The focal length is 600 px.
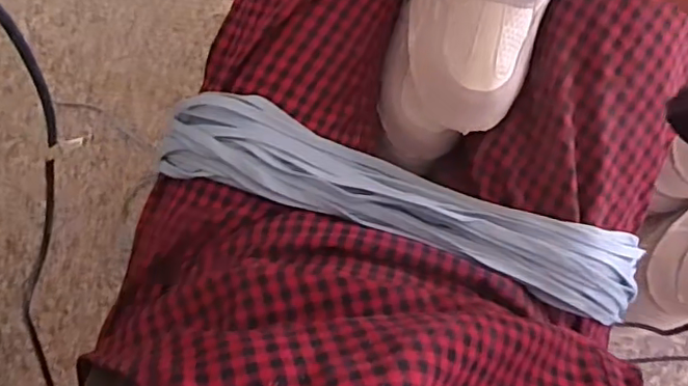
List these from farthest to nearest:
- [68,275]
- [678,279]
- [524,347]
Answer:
[68,275], [678,279], [524,347]

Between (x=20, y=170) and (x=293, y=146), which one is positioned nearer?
(x=293, y=146)

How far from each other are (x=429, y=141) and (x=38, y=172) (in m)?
0.592

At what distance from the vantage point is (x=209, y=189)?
403mm

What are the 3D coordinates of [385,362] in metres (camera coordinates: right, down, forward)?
(0.017, 0.070, 0.246)

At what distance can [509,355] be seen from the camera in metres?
0.300

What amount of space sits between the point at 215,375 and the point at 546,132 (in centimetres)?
25.8

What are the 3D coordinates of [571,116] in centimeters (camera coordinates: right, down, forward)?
(14.4, -4.8, 38.0)

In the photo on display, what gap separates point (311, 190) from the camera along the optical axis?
1.261 feet

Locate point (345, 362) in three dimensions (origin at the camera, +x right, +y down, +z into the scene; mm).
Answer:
(1, 71, 251)

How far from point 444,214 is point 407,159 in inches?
3.33

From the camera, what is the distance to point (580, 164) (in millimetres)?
385

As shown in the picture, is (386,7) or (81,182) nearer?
(386,7)

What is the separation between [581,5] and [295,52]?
0.607 ft

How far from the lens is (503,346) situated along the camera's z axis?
0.971 ft

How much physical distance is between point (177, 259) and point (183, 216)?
0.030 metres

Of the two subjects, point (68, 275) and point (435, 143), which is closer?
point (435, 143)

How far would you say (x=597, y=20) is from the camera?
0.377 meters

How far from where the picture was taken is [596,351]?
347 millimetres

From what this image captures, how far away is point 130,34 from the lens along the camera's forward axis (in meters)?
0.830

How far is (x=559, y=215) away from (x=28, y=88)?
2.401 ft

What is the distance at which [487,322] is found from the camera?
0.296 m

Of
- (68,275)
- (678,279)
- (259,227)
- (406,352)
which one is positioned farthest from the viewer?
(68,275)
